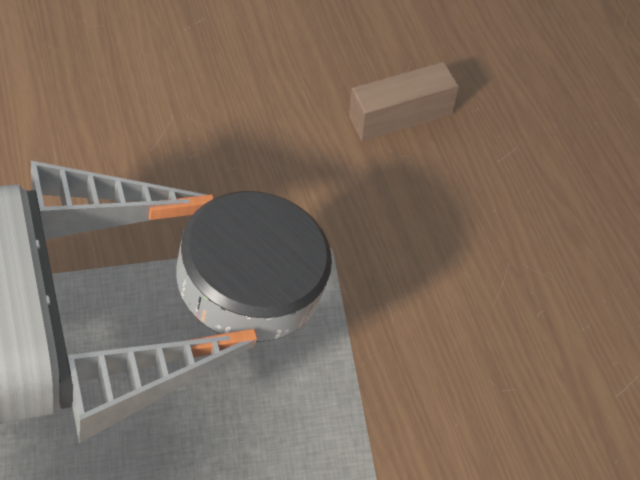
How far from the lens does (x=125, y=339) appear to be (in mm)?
617

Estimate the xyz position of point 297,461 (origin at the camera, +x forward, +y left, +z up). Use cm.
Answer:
(57.8, 1.4, -13.8)

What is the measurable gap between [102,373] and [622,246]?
1.277 feet

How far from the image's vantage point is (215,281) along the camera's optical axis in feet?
1.626

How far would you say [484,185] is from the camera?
0.689 metres

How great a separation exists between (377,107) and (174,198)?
0.668 ft

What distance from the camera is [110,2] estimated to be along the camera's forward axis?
774 mm

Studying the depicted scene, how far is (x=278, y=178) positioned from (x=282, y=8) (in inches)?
6.77

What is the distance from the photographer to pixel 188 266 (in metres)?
0.500

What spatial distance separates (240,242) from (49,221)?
105mm

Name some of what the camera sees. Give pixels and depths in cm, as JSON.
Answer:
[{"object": "block", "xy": [402, 101], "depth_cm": 68.2}]

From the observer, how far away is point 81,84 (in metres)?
0.728

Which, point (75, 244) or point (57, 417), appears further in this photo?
point (75, 244)

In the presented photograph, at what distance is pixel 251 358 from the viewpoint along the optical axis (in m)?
0.613

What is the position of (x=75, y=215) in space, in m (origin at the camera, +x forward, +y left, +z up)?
(0.514, 0.135, 0.014)

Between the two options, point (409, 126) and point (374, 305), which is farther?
point (409, 126)

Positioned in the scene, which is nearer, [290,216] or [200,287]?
[200,287]

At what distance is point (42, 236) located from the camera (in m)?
0.495
